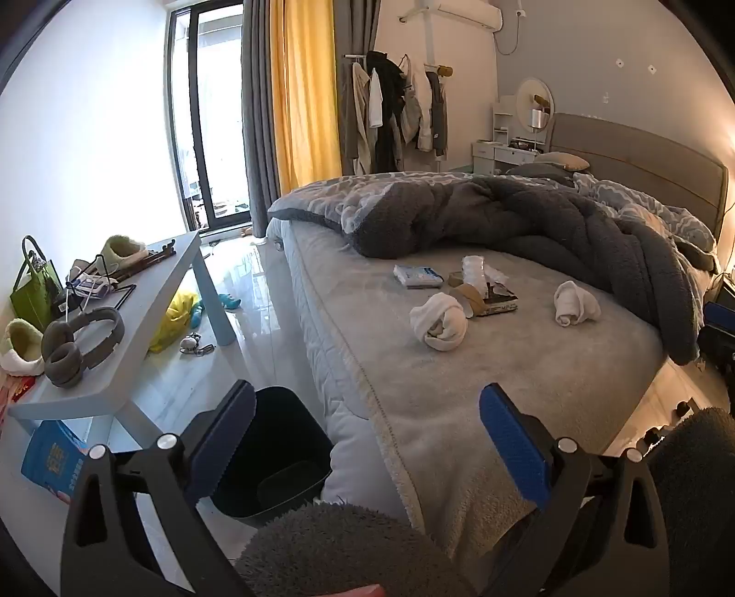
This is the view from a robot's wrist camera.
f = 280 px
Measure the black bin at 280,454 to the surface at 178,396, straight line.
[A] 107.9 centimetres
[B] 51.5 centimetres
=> [B]
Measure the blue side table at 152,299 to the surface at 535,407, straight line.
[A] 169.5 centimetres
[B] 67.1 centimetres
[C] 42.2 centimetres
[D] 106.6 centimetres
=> [B]
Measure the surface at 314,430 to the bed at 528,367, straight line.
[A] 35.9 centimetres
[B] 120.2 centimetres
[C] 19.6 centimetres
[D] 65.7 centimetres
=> [A]
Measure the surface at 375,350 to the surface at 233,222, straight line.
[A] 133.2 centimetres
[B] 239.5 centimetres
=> [B]
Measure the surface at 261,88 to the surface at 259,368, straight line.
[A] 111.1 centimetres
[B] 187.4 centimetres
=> [B]
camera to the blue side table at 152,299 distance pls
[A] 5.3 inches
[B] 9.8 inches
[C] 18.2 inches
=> [C]
